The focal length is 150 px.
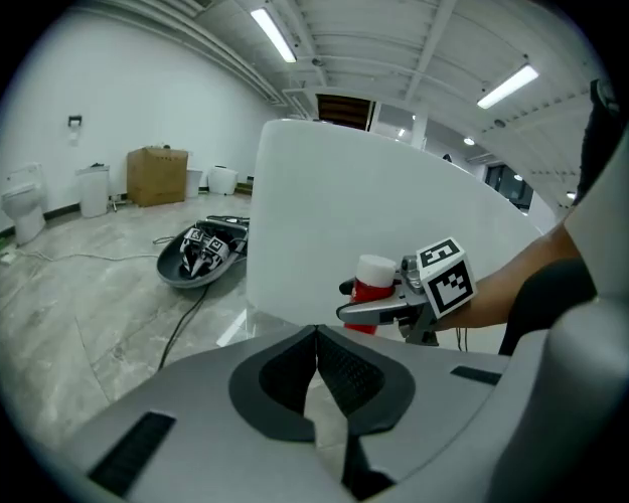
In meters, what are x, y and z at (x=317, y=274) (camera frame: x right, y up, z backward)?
(0.008, -0.060, -0.400)

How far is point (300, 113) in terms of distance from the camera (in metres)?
3.56

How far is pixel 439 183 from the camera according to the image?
0.26 m

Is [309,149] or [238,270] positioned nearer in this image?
[309,149]

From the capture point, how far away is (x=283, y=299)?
0.46 metres

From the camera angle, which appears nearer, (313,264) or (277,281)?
(313,264)

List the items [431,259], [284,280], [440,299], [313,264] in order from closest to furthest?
[440,299] < [431,259] < [313,264] < [284,280]

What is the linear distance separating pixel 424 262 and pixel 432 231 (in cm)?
16.7

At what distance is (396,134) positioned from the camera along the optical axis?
4.60 meters

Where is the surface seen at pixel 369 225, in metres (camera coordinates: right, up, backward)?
(0.123, 0.057, -0.325)

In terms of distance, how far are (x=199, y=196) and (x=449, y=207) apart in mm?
2851

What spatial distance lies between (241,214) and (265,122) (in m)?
3.56

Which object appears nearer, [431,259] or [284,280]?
[431,259]

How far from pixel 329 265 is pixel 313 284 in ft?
0.25

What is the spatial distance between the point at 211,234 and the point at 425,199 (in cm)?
83.8

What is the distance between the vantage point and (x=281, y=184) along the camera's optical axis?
13.33 inches

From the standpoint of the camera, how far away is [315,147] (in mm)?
290

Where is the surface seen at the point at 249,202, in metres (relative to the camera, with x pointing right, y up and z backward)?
(-1.042, 0.780, -2.256)

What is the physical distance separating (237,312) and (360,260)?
0.46 m

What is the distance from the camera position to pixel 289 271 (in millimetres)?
418

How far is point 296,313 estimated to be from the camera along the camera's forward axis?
18.45 inches

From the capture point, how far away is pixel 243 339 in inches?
15.17

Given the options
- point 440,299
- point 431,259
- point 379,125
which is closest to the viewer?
point 440,299
